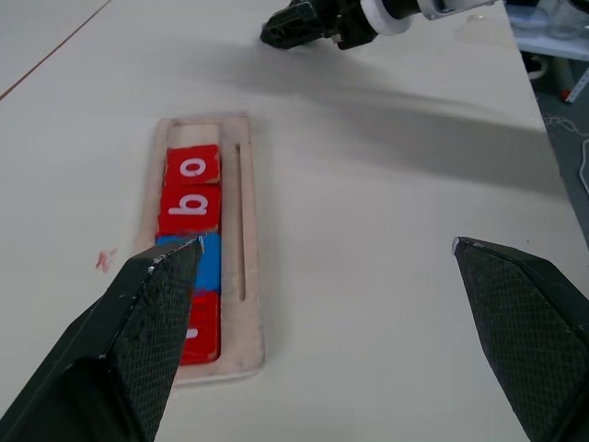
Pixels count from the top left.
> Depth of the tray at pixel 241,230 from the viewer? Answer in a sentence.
The tray at pixel 241,230 sits about 0.188m away.
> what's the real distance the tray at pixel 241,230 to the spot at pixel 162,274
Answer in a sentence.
It comes to 0.114m.
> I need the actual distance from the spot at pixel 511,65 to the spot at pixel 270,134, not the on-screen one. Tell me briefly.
Straight line: 0.226m.
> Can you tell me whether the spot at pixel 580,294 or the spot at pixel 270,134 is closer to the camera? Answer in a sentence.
The spot at pixel 580,294 is closer to the camera.
